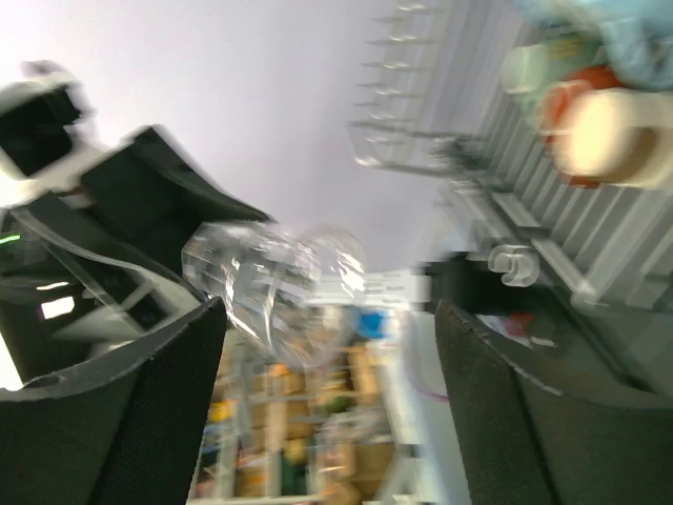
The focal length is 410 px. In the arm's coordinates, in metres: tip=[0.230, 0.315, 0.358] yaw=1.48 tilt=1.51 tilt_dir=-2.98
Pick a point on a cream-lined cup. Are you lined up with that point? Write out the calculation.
Cream-lined cup: pixel (615, 141)
Where the gripper would land if it went straight down: right of the picture
Gap right in the picture ≈ -0.032 m
Gap up in the picture ≈ 0.145 m
Picture right, in the arm's axes = (cos(yaw), sin(yaw)) = (cos(1.48), sin(1.48)) = (0.091, 0.996)
Picture up, in the arm's axes = (-sin(yaw), cos(yaw)) = (-0.996, 0.091)
Move = gap right × picture right + gap up × picture up = -0.032 × (0.091, 0.996) + 0.145 × (-0.996, 0.091) = (-0.147, -0.019) m
Goal = tip + move = (0.230, 0.315) + (-0.147, -0.019) = (0.083, 0.296) m
Length of the move = √((-0.147)² + (-0.019)²) = 0.148 m
Lined up (within 0.02 m)? 0.148 ≥ 0.02, so no
